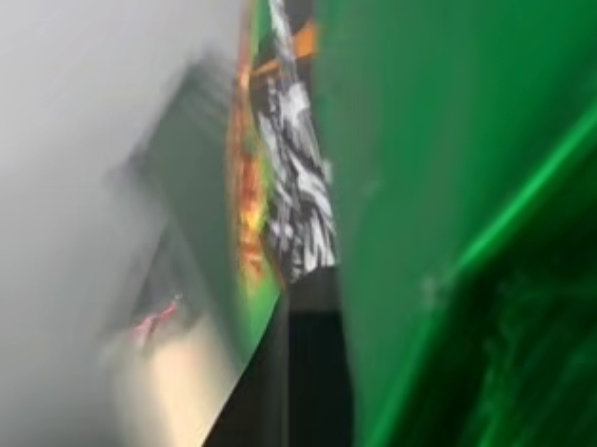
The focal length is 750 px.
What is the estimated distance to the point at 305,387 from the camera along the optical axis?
0.07m

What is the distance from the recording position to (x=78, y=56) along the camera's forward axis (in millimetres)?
812

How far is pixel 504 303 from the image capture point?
6.8 cm

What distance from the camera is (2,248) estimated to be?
84.9 cm

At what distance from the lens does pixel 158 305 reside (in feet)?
2.00

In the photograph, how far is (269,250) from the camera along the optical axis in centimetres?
11.9

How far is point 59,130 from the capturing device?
0.83 meters

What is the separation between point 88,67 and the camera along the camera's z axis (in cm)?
81.8
